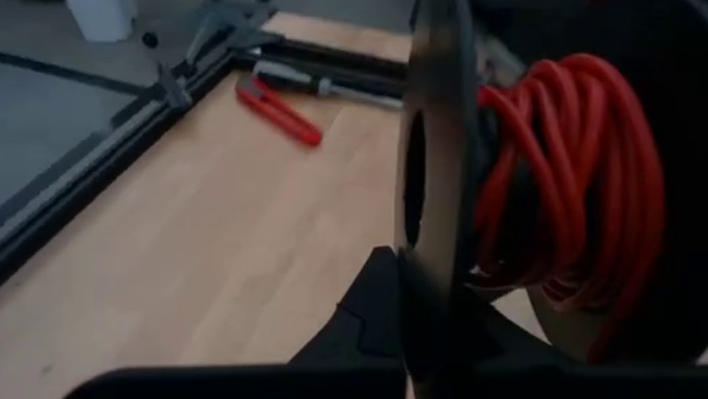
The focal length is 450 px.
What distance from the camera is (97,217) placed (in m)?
0.426

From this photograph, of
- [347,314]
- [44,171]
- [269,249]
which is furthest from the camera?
[44,171]

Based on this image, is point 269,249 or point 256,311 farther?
point 269,249

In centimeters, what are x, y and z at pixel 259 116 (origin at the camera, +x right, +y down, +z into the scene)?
(-11.2, -9.8, 53.9)

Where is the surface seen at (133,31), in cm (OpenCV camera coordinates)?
(-112.8, -86.0, 232.1)

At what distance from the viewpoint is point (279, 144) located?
505 mm

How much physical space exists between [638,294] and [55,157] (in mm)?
1948

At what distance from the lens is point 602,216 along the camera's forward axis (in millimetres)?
89

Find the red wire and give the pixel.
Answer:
[572,177]

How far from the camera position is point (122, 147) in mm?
470

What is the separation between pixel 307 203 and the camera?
0.445 meters

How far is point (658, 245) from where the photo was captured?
84 mm

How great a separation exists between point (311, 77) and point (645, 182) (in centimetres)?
51.1

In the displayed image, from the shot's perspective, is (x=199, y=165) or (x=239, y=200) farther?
(x=199, y=165)

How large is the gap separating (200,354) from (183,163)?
220 millimetres

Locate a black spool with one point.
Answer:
(705,149)

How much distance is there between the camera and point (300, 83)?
560mm

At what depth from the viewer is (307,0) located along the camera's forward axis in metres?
2.616

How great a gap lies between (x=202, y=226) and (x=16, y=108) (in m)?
1.939
